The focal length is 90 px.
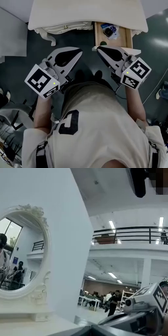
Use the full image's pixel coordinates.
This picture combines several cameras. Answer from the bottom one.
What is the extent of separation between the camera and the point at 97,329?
0.071 metres

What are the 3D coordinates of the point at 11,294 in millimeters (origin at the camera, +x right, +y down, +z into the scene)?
(-500, 249, 491)

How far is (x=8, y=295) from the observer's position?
0.476 metres

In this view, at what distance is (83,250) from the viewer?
129.3 centimetres

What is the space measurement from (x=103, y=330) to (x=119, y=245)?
128.82 inches

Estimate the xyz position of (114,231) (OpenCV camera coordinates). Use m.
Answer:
(1.235, -0.888, 3.867)

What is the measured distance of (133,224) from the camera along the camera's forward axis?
4.761m

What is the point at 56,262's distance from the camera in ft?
2.818

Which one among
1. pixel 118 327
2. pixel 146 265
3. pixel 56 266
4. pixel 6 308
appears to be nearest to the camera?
pixel 118 327

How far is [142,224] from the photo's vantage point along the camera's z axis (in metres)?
4.517

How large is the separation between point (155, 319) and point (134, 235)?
12.309ft

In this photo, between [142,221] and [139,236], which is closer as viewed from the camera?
[139,236]

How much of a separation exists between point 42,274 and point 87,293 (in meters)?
5.319

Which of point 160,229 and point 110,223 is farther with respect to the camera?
point 110,223

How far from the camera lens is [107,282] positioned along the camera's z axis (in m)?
5.417

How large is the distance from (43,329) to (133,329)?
59.4 cm

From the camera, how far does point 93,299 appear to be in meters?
5.111
